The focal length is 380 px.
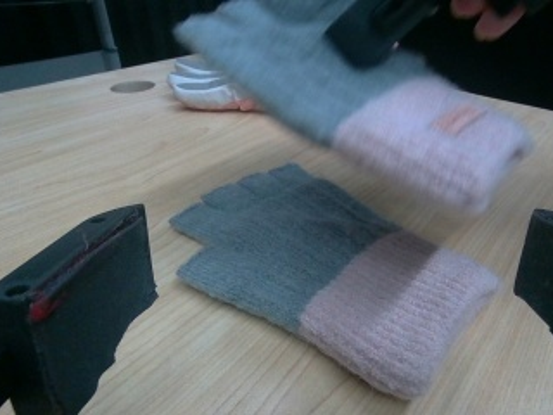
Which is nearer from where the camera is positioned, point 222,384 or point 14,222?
point 222,384

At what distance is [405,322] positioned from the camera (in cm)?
14.3

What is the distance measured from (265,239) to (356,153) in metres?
0.08

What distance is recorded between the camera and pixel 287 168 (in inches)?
10.34

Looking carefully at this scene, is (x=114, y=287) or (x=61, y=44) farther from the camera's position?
(x=61, y=44)

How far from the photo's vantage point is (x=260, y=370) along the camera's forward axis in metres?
0.14

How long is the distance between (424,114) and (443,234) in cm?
9.8

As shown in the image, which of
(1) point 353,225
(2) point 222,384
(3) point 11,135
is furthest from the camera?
(3) point 11,135

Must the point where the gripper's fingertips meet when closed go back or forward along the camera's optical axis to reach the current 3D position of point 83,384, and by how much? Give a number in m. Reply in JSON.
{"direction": "back", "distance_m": 0.046}

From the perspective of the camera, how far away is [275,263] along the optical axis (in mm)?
178

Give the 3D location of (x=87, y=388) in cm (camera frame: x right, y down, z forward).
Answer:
(-3.3, 3.2, 6.8)

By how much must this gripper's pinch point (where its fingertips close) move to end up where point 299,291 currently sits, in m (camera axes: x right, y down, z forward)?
(-0.006, 0.028, 0.047)

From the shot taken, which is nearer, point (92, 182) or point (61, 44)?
point (92, 182)

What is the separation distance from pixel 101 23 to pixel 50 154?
123.4 cm

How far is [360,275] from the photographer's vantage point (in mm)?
163

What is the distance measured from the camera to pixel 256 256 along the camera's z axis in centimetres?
18.4

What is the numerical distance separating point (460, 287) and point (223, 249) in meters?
0.11

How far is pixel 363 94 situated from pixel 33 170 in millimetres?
250

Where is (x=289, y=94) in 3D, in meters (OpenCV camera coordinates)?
(0.005, -0.042, 0.139)

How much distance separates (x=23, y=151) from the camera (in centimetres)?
30.8

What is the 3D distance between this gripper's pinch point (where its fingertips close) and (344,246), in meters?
0.07

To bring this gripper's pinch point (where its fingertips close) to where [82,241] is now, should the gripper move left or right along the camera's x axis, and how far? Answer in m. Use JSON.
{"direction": "left", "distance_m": 0.053}

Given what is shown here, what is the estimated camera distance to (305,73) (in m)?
0.15

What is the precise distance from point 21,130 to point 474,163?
0.37m

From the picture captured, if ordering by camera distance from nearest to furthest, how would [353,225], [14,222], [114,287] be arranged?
[114,287]
[353,225]
[14,222]

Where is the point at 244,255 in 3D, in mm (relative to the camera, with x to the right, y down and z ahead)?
(-15, 23, 187)

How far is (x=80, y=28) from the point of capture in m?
1.28
